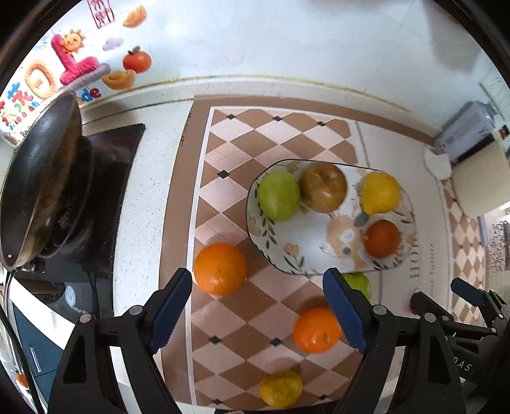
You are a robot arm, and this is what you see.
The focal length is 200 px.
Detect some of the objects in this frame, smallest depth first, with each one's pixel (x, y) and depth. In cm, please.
1. orange fruit: [317, 330], 19.5 cm
2. orange fruit: [220, 269], 20.7 cm
3. green fruit: [359, 281], 21.1 cm
4. orange fruit: [382, 239], 21.4 cm
5. green fruit: [279, 194], 22.1 cm
6. yellow fruit: [380, 193], 22.7 cm
7. checkered counter mat: [243, 337], 23.1 cm
8. oval floral plate: [311, 242], 26.1 cm

